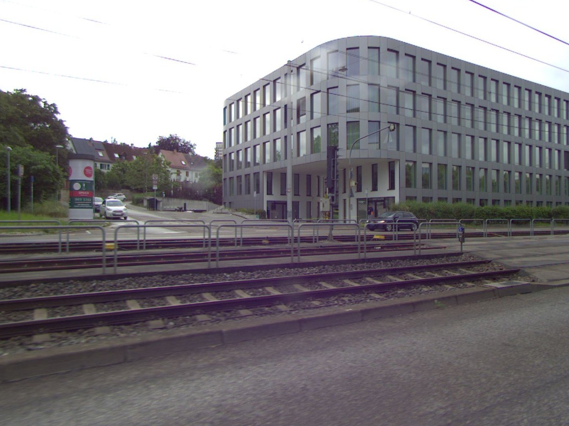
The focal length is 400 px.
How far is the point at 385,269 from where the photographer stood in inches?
382

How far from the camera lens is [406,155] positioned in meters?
42.0

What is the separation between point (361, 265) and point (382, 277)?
2.05 feet

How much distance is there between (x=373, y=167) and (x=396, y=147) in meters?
9.02

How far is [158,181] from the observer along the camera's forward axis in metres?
59.3

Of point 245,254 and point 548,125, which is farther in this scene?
point 548,125

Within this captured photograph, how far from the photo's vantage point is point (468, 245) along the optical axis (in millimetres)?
14192

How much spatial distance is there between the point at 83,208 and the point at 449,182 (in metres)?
37.5

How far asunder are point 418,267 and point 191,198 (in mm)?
59217

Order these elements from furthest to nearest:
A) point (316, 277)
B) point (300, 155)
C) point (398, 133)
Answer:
point (300, 155) → point (398, 133) → point (316, 277)

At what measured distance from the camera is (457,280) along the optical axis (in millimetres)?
8416

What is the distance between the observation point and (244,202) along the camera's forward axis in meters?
54.8

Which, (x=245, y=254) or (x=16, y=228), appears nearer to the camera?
(x=245, y=254)

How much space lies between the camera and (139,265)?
787 cm

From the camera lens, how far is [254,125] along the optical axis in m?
53.6

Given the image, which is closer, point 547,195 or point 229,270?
point 229,270

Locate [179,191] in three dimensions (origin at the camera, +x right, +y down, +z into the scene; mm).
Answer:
(-19719, -3928, 74284)

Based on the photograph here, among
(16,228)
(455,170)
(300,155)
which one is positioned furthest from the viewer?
(455,170)

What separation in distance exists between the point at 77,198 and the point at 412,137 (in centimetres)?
3263

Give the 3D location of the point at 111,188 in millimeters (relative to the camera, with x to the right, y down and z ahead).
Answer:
(-32649, -4486, 74386)

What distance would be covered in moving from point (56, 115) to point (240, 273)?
53.0 metres

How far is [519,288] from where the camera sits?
7.45 meters

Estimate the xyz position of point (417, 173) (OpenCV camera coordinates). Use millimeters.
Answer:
(13720, -4004, 42696)
